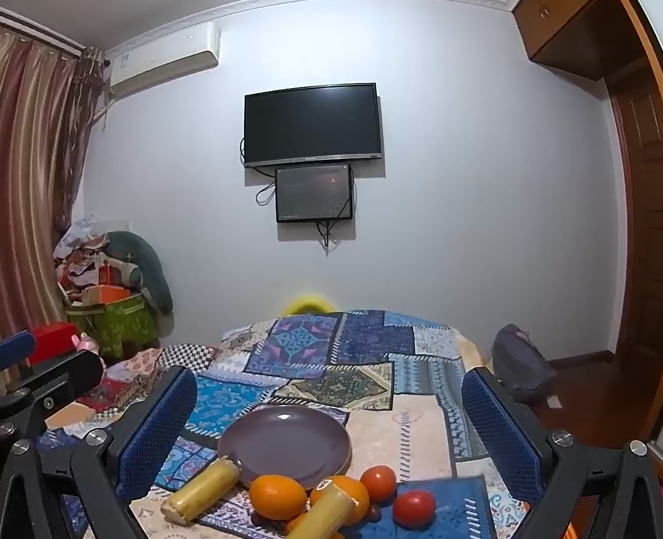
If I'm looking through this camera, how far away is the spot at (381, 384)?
67.3 cm
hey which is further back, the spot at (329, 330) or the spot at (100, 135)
the spot at (100, 135)
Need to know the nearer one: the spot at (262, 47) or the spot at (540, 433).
the spot at (540, 433)
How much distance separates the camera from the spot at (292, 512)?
26.3 cm
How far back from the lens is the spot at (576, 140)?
147.2 cm
